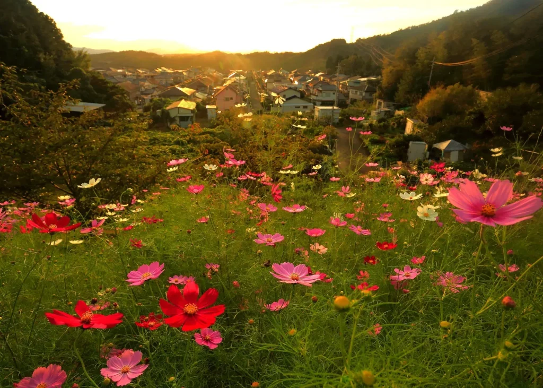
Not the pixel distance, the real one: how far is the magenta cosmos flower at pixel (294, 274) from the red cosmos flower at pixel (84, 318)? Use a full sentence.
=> The red cosmos flower at pixel (84, 318) lies at a distance from the magenta cosmos flower at pixel (294, 274) of about 0.257m.
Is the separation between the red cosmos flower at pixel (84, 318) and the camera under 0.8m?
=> yes
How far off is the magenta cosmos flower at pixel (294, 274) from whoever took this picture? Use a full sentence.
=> Judging by eye, the magenta cosmos flower at pixel (294, 274) is 0.472m from the camera.
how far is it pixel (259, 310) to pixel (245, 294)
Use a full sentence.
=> The distance separating pixel (259, 310) and pixel (245, 294) is roughly 0.031m.
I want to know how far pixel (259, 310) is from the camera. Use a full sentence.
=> Relative to the camera, pixel (259, 310) sits at a depth of 0.507m.
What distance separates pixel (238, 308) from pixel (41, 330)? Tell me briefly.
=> Straight-line distance, pixel (238, 308) to pixel (41, 330): 0.265m.
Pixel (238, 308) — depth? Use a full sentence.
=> The depth at pixel (238, 308) is 0.522m.
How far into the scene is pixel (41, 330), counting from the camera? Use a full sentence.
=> Seen from the camera, pixel (41, 330) lies at a depth of 0.503m.
